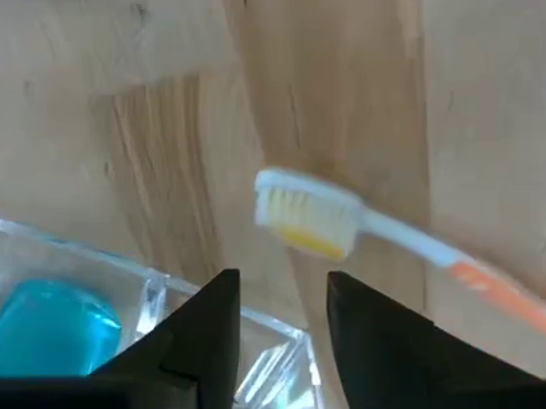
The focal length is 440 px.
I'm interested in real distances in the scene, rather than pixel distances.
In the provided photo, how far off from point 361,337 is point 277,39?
68 mm

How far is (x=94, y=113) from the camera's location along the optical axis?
0.108 metres

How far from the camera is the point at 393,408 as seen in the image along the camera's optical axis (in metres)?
0.070

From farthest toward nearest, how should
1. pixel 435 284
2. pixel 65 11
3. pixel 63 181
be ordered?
pixel 435 284
pixel 63 181
pixel 65 11

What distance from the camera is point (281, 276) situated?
13.7 cm

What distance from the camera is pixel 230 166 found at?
0.118 m

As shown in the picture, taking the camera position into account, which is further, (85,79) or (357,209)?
(357,209)

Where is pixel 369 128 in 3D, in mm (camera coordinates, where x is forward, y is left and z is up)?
(115, -25, 20)

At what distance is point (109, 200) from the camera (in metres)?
0.120

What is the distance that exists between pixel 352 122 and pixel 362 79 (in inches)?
0.43

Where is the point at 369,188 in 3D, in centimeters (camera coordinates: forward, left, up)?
(12.4, -2.7, 0.4)

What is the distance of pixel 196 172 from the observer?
11.8cm

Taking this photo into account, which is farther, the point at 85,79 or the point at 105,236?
the point at 105,236

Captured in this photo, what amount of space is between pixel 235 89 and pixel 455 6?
2.11 inches

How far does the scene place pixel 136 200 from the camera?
0.121m

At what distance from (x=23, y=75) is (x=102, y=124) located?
0.84 inches

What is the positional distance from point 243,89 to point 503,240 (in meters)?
0.091

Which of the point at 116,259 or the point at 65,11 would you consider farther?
the point at 116,259

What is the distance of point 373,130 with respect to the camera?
0.115 m

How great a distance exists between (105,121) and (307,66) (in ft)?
0.173

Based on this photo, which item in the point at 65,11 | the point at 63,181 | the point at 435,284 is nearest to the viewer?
the point at 65,11

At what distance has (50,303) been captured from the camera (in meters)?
0.124

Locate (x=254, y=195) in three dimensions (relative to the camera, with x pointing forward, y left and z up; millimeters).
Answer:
(122, 6, 3)
